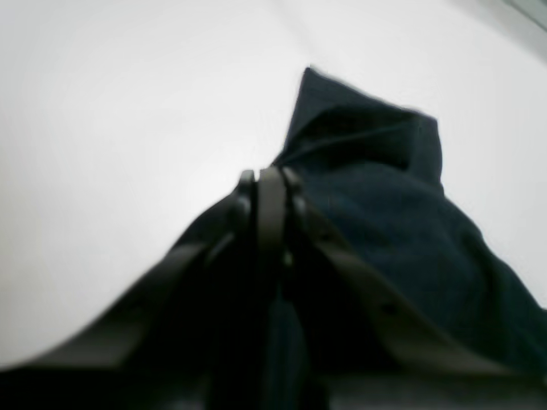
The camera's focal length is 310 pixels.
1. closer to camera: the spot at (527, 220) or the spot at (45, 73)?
the spot at (45, 73)
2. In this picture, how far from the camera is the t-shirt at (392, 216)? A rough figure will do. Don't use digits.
seven inches
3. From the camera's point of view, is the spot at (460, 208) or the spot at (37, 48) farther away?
the spot at (460, 208)
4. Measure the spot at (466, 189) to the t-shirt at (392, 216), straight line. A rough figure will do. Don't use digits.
three inches
